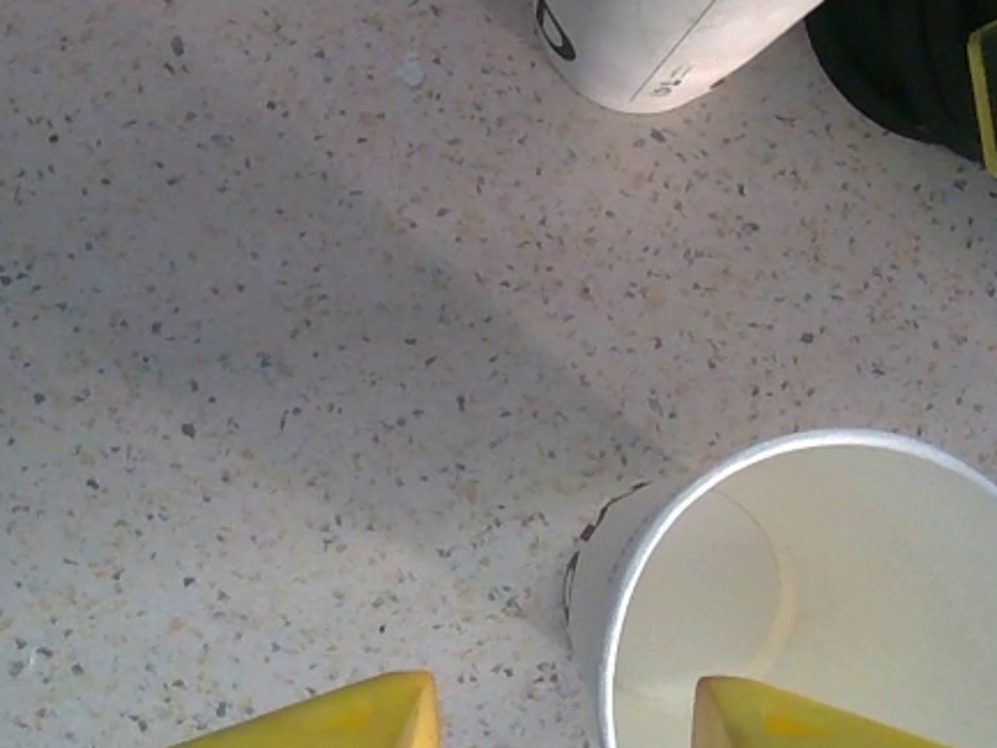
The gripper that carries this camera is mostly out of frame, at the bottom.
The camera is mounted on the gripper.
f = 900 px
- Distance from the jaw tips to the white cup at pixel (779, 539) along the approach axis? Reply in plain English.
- Only counting the approach direction, the white cup at pixel (779, 539) is forward of the fingertip plane by 145 mm.
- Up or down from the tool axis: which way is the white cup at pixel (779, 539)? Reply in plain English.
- For pointing at the white cup at pixel (779, 539), the required vertical shift in the tool frame is down.
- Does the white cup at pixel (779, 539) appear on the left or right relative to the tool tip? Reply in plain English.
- For alignment with the white cup at pixel (779, 539), the direction of travel is right.
